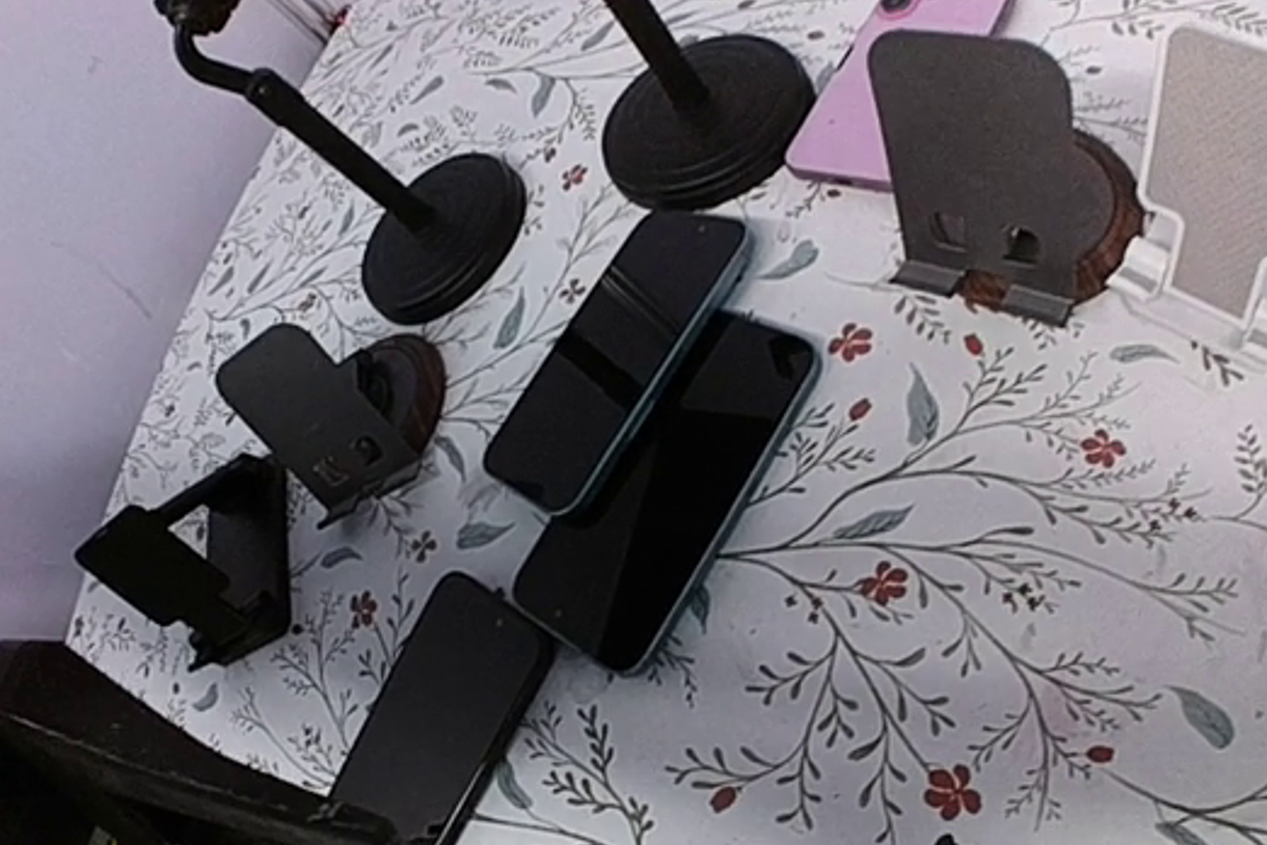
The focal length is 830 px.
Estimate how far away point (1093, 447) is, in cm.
24.9
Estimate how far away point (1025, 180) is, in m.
0.229
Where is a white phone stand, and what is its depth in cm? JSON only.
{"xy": [1251, 139], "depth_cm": 18.0}
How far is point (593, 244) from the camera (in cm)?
39.6
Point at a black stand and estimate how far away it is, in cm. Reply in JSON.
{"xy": [700, 127], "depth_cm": 36.5}
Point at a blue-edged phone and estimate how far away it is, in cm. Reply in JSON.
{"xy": [625, 343], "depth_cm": 34.4}
